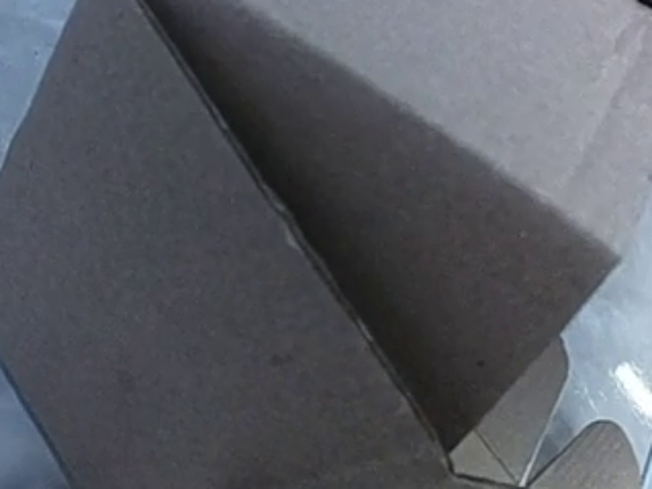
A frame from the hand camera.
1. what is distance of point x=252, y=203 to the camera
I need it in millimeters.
75 mm or so.
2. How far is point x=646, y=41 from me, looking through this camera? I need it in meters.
About 0.094 m from the camera.
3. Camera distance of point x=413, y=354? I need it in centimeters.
7.6 cm.
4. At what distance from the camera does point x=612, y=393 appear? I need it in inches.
Somewhere near 11.3 in.
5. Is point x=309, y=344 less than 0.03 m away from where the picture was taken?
no
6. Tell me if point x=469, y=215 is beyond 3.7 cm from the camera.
yes
